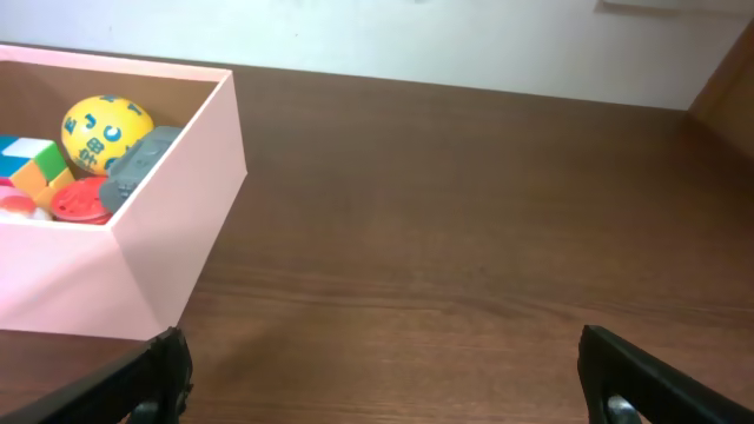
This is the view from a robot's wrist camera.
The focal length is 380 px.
Depth of the colourful puzzle cube from the viewer? Roughly is fine. Tell me briefly.
I'd say 0.28 metres.
How far does the colourful puzzle cube sit to either side of the jaws? Roughly is fine. Tell me briefly.
Roughly 0.26 metres to the left for the colourful puzzle cube.
